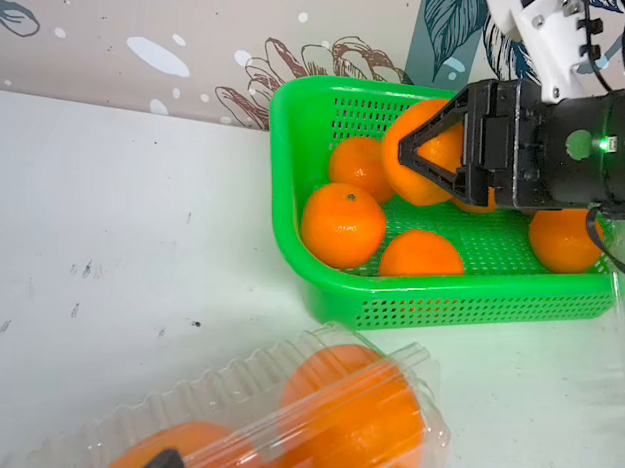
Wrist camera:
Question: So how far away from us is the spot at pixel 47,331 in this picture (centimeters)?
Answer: ~38.9 cm

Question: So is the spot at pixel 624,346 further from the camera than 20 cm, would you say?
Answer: Yes

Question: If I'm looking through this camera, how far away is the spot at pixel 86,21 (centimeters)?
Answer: ~55.4 cm

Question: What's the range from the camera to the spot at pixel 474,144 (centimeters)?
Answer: ~25.1 cm

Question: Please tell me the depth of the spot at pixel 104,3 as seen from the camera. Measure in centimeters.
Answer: ~54.2 cm

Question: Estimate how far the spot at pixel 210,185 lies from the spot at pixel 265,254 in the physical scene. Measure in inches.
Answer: ~4.0 in

